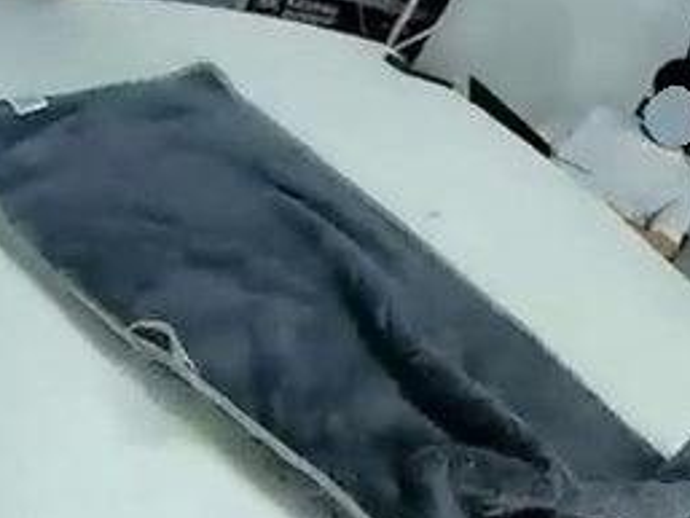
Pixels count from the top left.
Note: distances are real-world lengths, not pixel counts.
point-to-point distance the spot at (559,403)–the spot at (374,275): 169 millimetres
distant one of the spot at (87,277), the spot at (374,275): The spot at (374,275)
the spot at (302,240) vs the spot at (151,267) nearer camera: The spot at (151,267)
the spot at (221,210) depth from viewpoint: 415 millimetres
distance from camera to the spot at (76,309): 298 millimetres
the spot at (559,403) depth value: 390 millimetres
